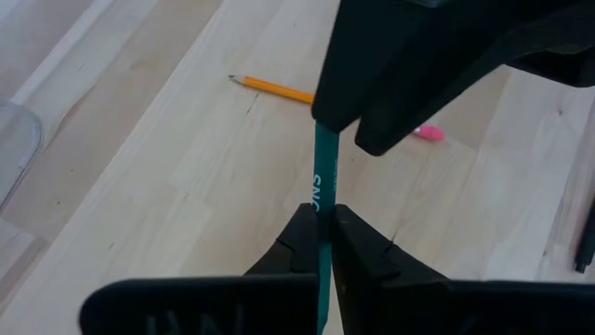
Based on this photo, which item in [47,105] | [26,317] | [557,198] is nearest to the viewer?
[26,317]

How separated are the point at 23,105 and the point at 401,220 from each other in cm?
33.2

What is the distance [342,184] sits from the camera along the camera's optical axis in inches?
10.52

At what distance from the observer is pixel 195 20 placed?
0.907 ft

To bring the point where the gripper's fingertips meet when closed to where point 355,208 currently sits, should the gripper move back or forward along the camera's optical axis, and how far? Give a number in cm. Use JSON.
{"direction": "forward", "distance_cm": 15.5}

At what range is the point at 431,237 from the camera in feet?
0.882

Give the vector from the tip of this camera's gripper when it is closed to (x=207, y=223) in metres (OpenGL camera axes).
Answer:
(-0.086, -0.024, -0.137)

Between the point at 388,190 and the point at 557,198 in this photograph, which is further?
the point at 557,198

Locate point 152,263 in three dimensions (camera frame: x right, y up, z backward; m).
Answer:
(-0.117, -0.073, -0.236)

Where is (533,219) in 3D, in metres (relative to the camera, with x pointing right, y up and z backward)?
(0.223, -0.046, -0.285)

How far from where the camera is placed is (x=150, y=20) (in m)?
0.271

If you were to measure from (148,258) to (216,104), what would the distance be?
0.454 ft

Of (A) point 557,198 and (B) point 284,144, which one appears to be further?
(A) point 557,198

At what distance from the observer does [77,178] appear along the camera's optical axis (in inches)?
9.46

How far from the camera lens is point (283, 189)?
0.260 metres

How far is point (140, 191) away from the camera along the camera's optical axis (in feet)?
0.803

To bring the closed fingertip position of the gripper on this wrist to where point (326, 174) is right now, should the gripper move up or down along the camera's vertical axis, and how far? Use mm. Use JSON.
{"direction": "up", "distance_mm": 18}

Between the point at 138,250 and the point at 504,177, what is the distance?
0.334 meters

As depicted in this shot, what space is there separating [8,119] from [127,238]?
0.137 metres

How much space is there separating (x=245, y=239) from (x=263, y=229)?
0.017 meters

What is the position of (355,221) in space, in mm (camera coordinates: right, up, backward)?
(16, -15, -89)

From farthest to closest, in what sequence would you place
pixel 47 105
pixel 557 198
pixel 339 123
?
pixel 557 198 → pixel 47 105 → pixel 339 123

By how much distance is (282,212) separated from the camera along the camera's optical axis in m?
0.256

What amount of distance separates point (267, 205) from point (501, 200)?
0.725 ft

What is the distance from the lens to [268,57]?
0.279 metres

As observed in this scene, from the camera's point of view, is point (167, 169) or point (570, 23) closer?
point (570, 23)

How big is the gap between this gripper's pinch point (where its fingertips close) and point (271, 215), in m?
0.150
